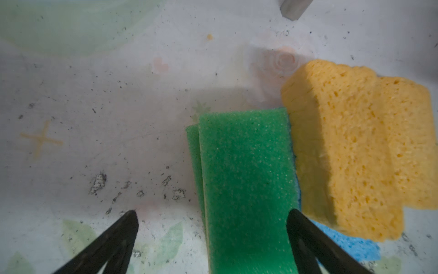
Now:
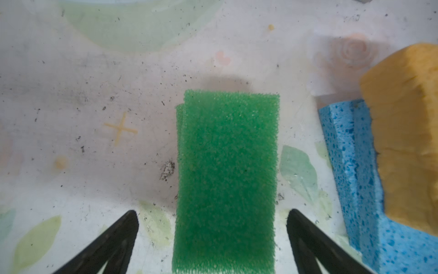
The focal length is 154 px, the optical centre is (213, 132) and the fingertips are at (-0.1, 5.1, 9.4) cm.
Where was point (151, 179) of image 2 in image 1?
[79, 194]
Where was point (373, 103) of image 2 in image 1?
[290, 110]
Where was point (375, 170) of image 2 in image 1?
[294, 172]
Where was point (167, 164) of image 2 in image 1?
[98, 176]
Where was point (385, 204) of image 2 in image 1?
[301, 202]
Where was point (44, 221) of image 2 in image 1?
out of view
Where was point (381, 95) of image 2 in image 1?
[293, 104]
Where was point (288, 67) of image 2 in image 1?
[225, 75]
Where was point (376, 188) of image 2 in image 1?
[295, 188]
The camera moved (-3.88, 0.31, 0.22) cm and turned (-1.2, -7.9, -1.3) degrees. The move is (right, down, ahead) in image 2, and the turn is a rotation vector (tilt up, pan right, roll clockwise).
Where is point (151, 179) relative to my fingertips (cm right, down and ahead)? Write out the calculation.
Same point in image 1: (79, 194)
Lens distortion: small
With the camera's turn undone = (79, 194) rotated by (1.2, 7.9, 1.3) degrees = (112, 182)
Parallax in x = 112 - 151 = -39 px
Pixels from centre = 112 - 213 = -101 px
Depth = (focal length * move right - pixels from centre * move ahead) / parallax = (154 * (-3.88) - (-101) * 0.22) / (-39) = (-597.52 - (-22.22)) / (-39) = -575.3 / (-39) = 14.8 cm
Right of the camera ~ -5.9 cm
Down from the camera ~ 4.3 cm
Offset = (right, down, depth) - fingertips = (-5.9, 4.3, 14.8) - (-0.1, 5.1, 9.4) = (-5.8, -0.8, 5.4) cm
Between the fingers? no
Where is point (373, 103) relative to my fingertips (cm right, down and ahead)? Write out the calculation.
Same point in image 1: (290, 110)
Lens distortion: small
With the camera's turn undone = (290, 110) rotated by (1.2, 7.9, 1.3) degrees = (320, 107)
Parallax in x = 320 - 373 = -53 px
Pixels from centre = 320 - 213 = 107 px
Depth = (focal length * move right - pixels from centre * move ahead) / parallax = (154 * (-3.88) - 107 * 0.22) / (-53) = (-597.52 - 23.54) / (-53) = -621.06 / (-53) = 11.7 cm
Right of the camera ~ 12.2 cm
Down from the camera ~ -2.0 cm
Offset = (right, down, depth) - fingertips = (12.2, -2.0, 11.7) - (-0.1, 5.1, 9.4) = (12.3, -7.1, 2.3) cm
Between the fingers? no
